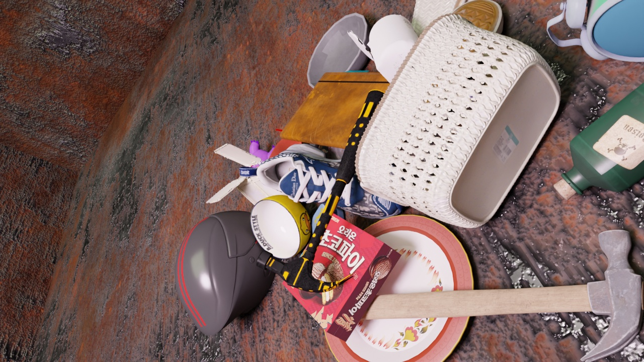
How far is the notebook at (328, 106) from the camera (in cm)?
80.0
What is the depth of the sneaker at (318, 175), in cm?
72.2
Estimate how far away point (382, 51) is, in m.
0.719
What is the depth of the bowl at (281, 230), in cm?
84.9
